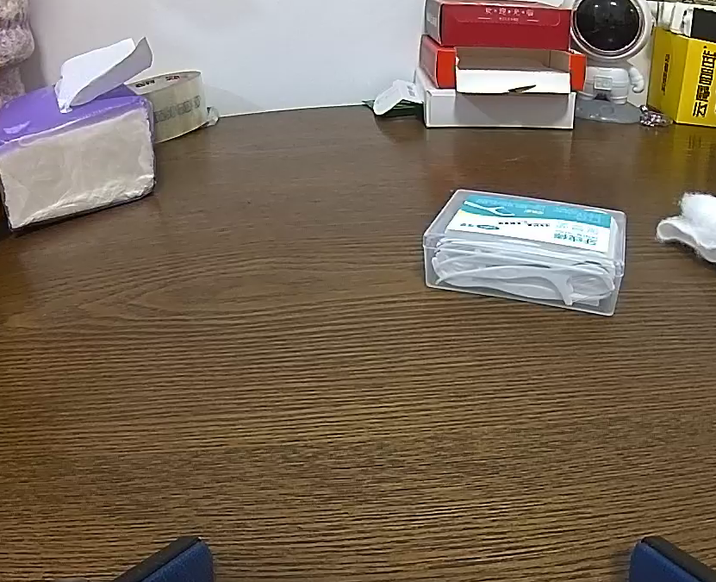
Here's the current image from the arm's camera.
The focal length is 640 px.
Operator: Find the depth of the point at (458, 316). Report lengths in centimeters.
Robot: 24.6 centimeters.
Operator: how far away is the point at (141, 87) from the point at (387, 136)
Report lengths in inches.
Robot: 9.1 inches.
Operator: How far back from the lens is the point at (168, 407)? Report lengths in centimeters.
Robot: 20.8 centimeters.
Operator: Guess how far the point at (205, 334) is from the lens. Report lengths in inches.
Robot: 9.7 inches.
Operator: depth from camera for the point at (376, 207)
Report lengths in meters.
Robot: 0.348 meters.
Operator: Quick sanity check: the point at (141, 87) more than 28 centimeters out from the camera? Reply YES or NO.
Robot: YES.
